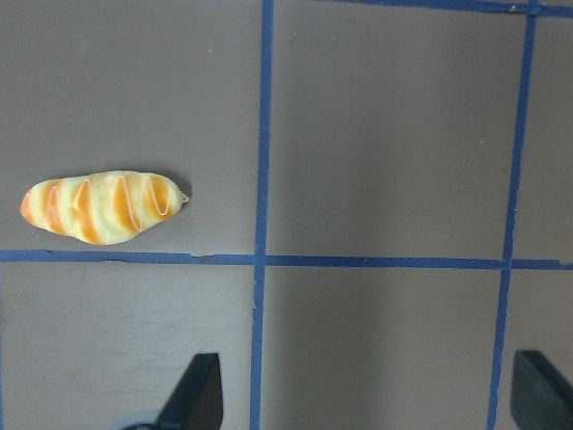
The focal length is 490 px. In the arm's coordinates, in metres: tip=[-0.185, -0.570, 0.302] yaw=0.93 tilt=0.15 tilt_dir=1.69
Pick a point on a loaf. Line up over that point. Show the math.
Loaf: at (103, 207)
Spot straight below the gripper: (316, 255)
Error right in the picture ≈ -0.179 m
Error up in the picture ≈ 0.049 m
Picture right, in the arm's axes = (cos(yaw), sin(yaw)) = (cos(0.93), sin(0.93)) = (0.598, 0.802)
Picture up, in the arm's axes = (-sin(yaw), cos(yaw)) = (-0.802, 0.598)
Move = error right · picture right + error up · picture up = -0.179 · (0.598, 0.802) + 0.049 · (-0.802, 0.598) = (-0.146, -0.114) m
Target = tip + move = (-0.185, -0.570) + (-0.146, -0.114) = (-0.331, -0.684) m
Length of the move = √((-0.146)² + (-0.114)²) = 0.185 m
Lined up before the move (within 0.02 m)? 0.185 ≥ 0.02, so no
